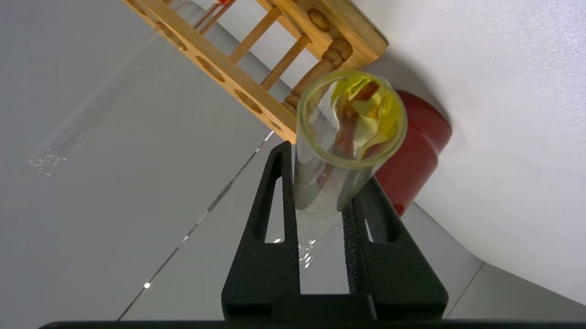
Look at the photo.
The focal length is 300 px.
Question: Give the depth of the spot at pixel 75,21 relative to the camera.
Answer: Around 34 cm

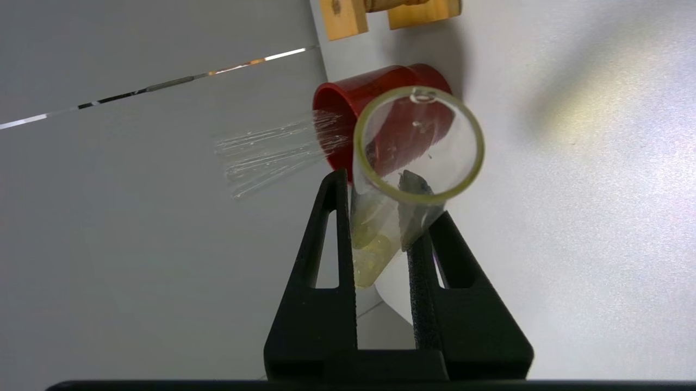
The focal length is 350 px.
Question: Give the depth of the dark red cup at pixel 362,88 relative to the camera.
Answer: Around 24 cm

